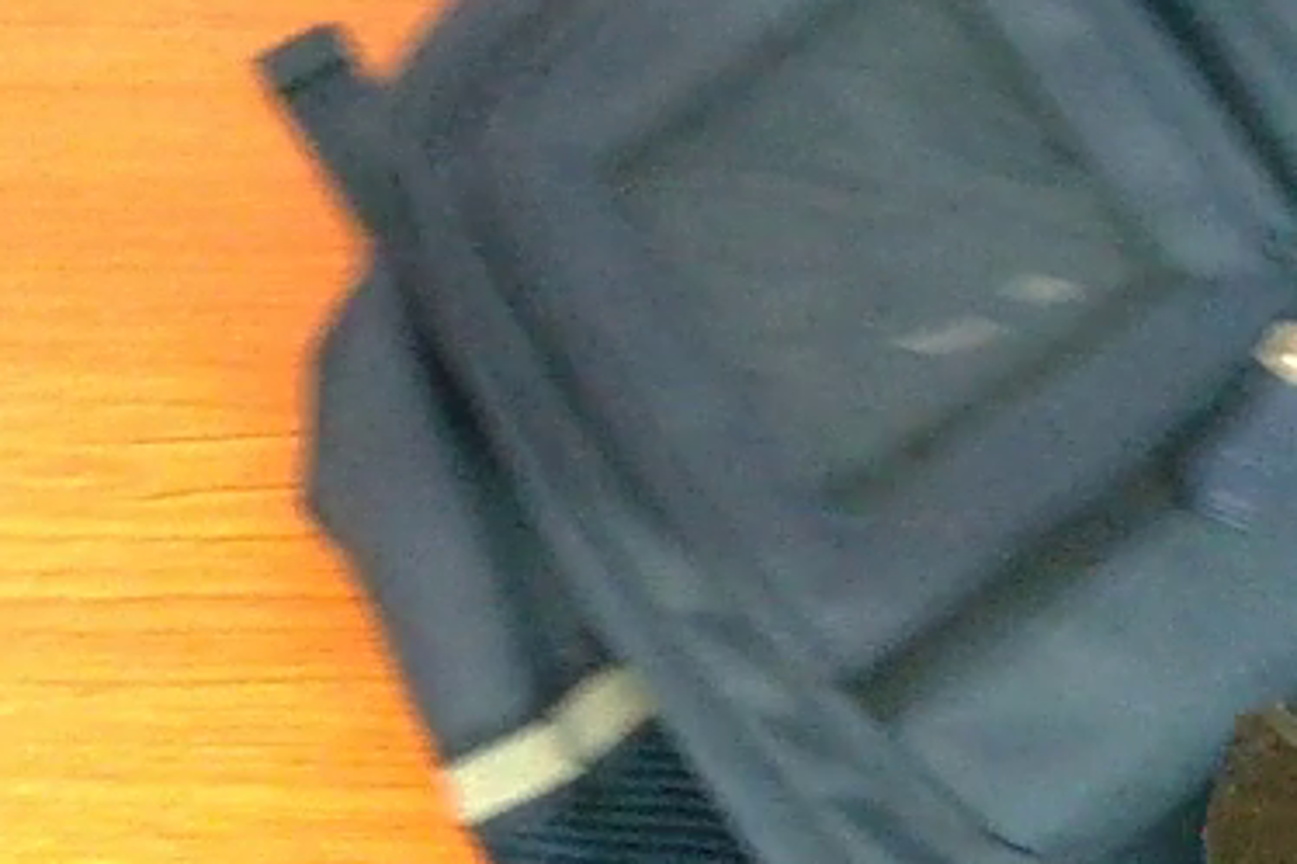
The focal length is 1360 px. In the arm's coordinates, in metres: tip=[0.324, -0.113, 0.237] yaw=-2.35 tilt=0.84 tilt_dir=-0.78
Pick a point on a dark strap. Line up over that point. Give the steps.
Dark strap: at (313, 74)
Where the gripper would land: (594, 853)
Offset right in the image: about -0.074 m
Offset up in the image: about 0.194 m
Image right, in the arm's axes = (cos(yaw), sin(yaw)) = (cos(-2.35), sin(-2.35)) = (-0.703, -0.711)
Image up, in the arm's axes = (-sin(yaw), cos(yaw)) = (0.711, -0.703)
Move = offset right * image right + offset up * image up = -0.074 * (-0.703, -0.711) + 0.194 * (0.711, -0.703) = (0.190, -0.084) m
Goal = tip + move = (0.324, -0.113) + (0.190, -0.084) = (0.514, -0.197) m
Length of the move = sqrt(0.190^2 + (-0.084)^2) = 0.208 m
Already lined up (within 0.02 m)? 0.208 >= 0.02, so no
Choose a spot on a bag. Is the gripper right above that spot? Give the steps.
Bag: at (1031, 202)
Where the gripper would land: (594, 853)
Offset right in the image: about 0.081 m
Offset up in the image: about 0.109 m
Image right, in the arm's axes = (cos(yaw), sin(yaw)) = (cos(-2.35), sin(-2.35)) = (-0.703, -0.711)
Image up, in the arm's axes = (-sin(yaw), cos(yaw)) = (0.711, -0.703)
Move = offset right * image right + offset up * image up = 0.081 * (-0.703, -0.711) + 0.109 * (0.711, -0.703) = (0.021, -0.134) m
Goal = tip + move = (0.324, -0.113) + (0.021, -0.134) = (0.345, -0.247) m
Length of the move = sqrt(0.021^2 + (-0.134)^2) = 0.136 m
Lined up (within 0.02 m)? 0.136 >= 0.02, so no
